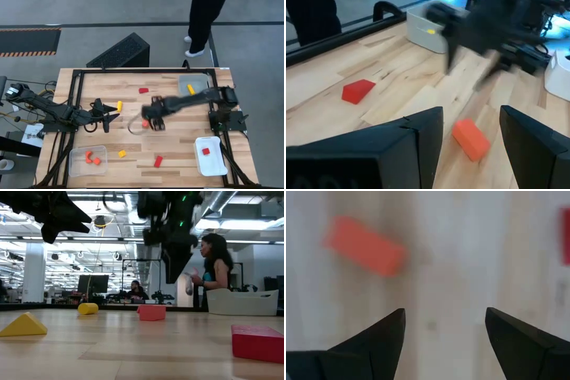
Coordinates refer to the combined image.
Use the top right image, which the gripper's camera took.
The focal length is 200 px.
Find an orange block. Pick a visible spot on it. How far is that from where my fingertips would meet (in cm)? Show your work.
Where the fingertips would meet: at (471, 115), depth ≈ 11.0 cm
Orange block: at (471, 139), depth ≈ 31.1 cm
Forward = object depth - fingertip depth = 31.1 - 11.0 = 20.1 cm
Right of the fingertips ≈ 1.8 cm
Down from the fingertips ≈ 7.2 cm
Total distance = sqrt(forward^2 + right^2 + down^2) = sqrt(20.1^2 + 1.8^2 + 7.2^2) = 21.4 cm
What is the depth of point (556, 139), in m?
0.07
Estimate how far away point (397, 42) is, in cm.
54.1
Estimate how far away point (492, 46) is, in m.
0.22
